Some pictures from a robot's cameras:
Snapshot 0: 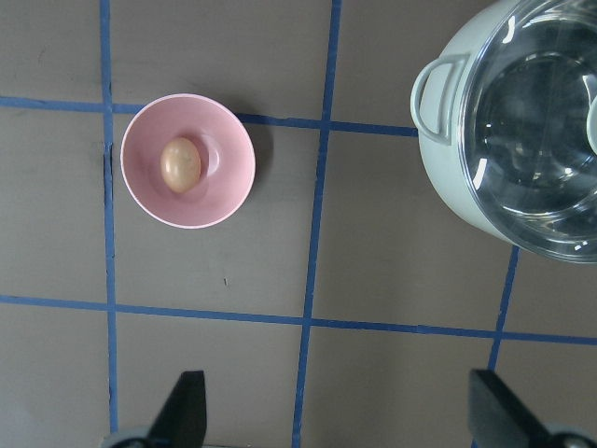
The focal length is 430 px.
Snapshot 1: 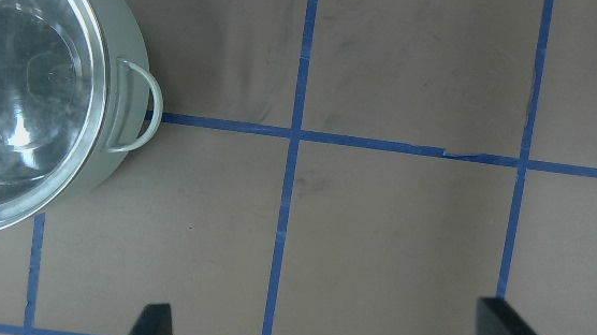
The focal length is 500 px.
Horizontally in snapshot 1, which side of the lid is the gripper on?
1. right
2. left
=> 1. right
